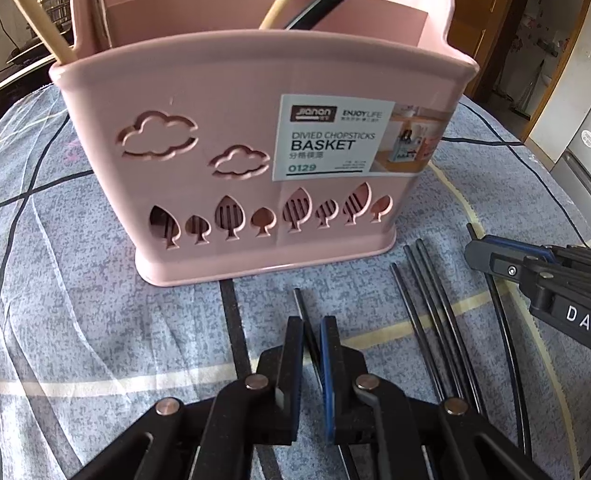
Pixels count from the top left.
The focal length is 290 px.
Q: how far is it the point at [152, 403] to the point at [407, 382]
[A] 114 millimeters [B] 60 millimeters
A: A
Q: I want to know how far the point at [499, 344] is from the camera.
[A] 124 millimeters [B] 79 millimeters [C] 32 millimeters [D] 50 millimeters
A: A
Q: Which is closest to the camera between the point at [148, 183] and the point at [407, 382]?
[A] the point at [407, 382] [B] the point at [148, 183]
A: B
